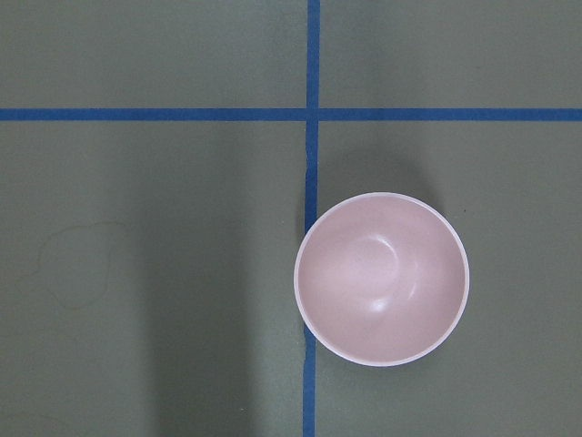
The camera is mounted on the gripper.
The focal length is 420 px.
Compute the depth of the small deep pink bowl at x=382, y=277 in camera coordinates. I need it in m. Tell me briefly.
It's roughly 0.346m from the lens.
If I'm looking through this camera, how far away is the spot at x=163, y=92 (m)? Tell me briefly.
Its depth is about 0.348m.
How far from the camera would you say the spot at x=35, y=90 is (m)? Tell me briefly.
0.349m from the camera.
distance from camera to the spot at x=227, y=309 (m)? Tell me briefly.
I'd say 0.355m.
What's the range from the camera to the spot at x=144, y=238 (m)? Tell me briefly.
0.353m or so.
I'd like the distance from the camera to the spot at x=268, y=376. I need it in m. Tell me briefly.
0.356m or so.
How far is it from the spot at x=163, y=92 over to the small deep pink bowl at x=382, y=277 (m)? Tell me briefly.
Just about 0.237m.
